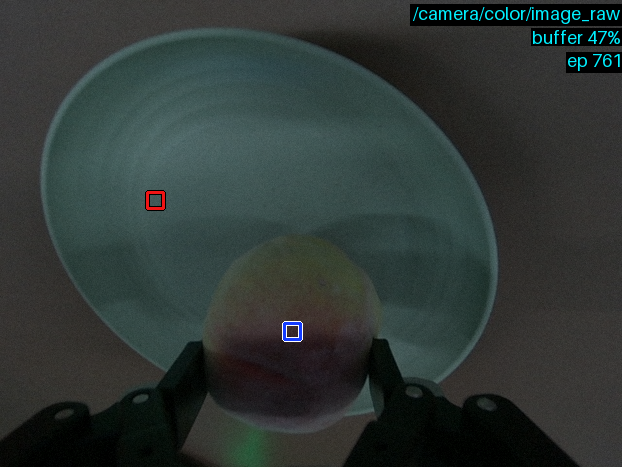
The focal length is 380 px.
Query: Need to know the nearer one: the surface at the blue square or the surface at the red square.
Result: surface at the blue square
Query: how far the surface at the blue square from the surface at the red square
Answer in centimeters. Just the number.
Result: 11.5
